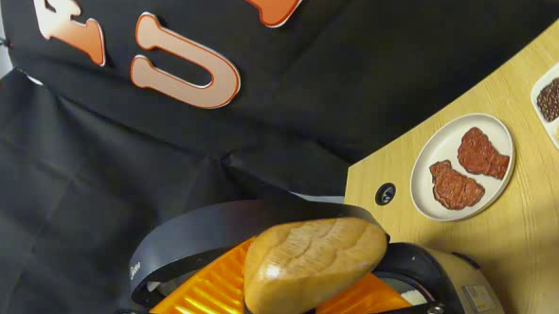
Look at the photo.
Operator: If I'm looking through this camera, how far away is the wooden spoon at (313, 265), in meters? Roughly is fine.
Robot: 0.09
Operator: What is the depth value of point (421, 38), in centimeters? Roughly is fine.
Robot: 48
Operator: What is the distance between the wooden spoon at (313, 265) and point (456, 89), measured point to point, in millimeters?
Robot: 635
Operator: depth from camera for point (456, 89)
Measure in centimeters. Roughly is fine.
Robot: 57
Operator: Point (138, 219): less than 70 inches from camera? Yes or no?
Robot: Yes
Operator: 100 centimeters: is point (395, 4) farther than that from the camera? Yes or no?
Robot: No
